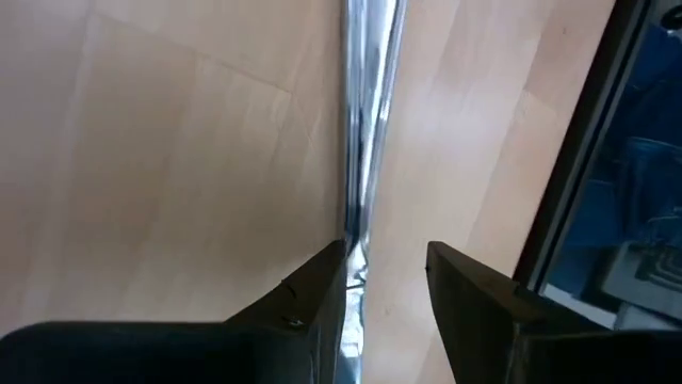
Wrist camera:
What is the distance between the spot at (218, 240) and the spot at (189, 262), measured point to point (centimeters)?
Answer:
About 1.0 cm apart.
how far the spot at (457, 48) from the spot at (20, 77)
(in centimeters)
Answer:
12.0 cm
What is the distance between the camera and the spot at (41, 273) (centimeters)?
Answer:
7.8 cm.
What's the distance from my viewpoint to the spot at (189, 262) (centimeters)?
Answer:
9.4 cm.
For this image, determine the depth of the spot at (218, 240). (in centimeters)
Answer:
The spot at (218, 240) sits about 9.6 cm away.
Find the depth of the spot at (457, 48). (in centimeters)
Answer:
Around 12.0 cm.
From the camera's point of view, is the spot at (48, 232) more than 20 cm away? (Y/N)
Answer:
N
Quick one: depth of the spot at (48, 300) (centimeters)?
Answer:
Somewhere near 8.0 cm.
